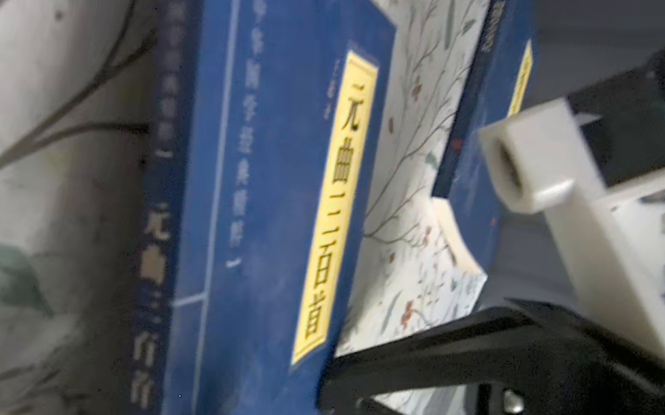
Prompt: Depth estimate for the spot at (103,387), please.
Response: approximately 4.2 inches

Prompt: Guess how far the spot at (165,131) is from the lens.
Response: approximately 3.1 inches

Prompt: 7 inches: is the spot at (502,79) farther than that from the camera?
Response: yes

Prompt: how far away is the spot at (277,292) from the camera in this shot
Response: approximately 5.0 inches

